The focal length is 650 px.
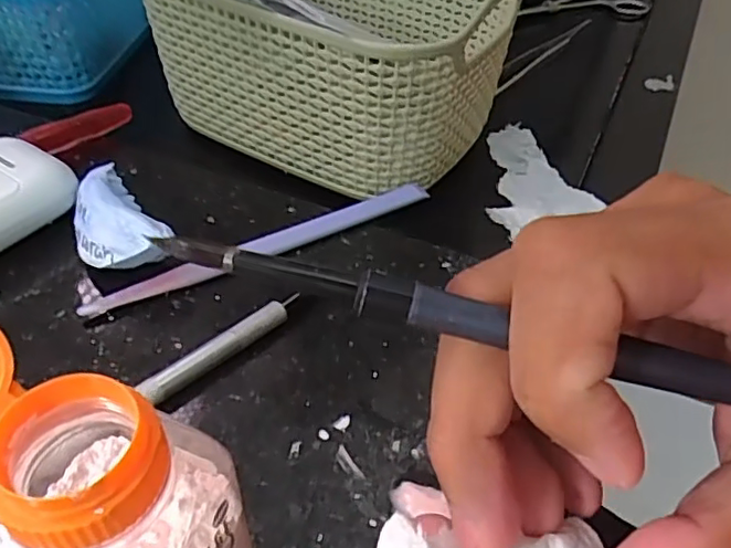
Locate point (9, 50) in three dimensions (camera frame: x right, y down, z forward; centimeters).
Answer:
(-18.8, -11.8, 34.5)

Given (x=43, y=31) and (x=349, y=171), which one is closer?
(x=349, y=171)

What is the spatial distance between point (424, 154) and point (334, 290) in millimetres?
171

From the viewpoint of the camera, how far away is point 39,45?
13.49 inches

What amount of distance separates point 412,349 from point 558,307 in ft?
0.38

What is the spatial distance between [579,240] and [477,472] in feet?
0.16

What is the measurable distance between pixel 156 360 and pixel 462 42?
0.520 ft

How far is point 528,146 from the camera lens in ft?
1.11

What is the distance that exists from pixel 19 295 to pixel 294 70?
13.5 centimetres

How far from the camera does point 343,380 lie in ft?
0.68

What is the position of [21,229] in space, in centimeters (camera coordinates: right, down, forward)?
(-12.6, -1.6, 23.8)

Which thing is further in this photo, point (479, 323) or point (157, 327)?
point (157, 327)

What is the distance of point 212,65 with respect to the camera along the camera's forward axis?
0.29m

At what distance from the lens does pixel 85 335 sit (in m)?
0.22

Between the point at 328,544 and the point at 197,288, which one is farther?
the point at 197,288

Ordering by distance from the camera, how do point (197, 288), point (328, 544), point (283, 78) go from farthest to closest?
point (283, 78)
point (197, 288)
point (328, 544)

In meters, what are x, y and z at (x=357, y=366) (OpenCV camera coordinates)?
(-0.003, 0.030, 0.210)

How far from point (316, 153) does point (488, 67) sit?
84 mm

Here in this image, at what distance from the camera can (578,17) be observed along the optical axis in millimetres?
474

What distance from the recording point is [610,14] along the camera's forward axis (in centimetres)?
47.5

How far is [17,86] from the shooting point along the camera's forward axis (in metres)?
0.36

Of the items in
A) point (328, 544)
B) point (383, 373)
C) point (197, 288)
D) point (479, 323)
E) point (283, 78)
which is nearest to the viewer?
point (479, 323)

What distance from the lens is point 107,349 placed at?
212mm
